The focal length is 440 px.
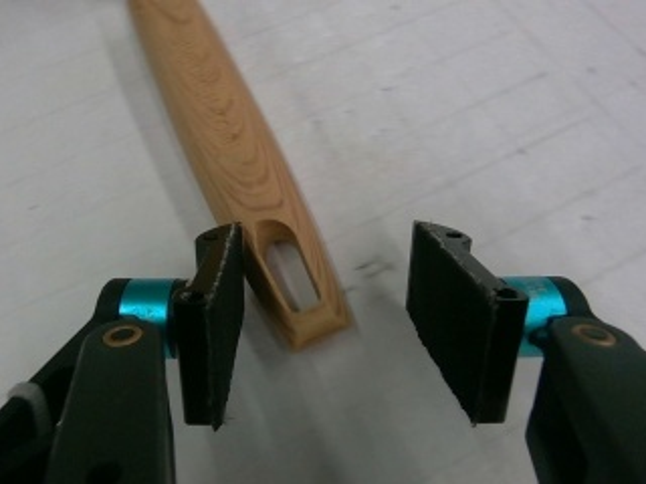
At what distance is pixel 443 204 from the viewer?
0.124 m

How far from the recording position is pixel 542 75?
0.468ft

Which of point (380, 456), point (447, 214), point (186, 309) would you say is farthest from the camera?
point (447, 214)

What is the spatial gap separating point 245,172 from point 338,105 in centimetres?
5.4

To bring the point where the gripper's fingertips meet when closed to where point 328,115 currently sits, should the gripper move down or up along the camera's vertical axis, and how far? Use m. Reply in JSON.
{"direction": "up", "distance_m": 0.045}

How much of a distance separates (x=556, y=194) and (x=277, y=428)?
9.6cm

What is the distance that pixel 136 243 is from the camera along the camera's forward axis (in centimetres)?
11.6

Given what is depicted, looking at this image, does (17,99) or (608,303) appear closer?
(608,303)

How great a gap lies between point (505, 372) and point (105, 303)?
63 mm

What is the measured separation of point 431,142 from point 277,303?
6.9 centimetres

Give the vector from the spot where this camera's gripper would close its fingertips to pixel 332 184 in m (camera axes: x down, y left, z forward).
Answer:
(-0.023, -0.004, 0.013)

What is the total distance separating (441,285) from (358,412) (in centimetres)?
3.9

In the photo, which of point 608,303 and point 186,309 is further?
point 608,303

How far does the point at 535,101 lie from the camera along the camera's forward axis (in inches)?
5.45

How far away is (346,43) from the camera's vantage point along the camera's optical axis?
0.481 ft

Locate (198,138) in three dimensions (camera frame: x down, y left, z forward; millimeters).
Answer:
(-24, 29, 100)

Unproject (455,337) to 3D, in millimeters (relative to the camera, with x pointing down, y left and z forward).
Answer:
(17, -22, 78)

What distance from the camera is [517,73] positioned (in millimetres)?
143

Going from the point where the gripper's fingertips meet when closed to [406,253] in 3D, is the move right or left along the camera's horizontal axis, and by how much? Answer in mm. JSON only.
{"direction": "right", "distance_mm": 24}

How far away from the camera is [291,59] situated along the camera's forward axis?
143mm

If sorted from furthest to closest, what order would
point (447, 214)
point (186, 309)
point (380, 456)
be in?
point (447, 214), point (380, 456), point (186, 309)

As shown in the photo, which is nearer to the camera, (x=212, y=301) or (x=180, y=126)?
(x=212, y=301)

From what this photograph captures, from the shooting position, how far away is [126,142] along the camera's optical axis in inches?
5.08

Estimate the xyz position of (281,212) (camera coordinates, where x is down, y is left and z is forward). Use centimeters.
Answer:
(-0.6, 0.9, 9.2)

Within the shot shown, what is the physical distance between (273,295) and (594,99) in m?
0.116

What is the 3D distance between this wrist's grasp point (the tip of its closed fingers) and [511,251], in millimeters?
51

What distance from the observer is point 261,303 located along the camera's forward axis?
0.343 ft
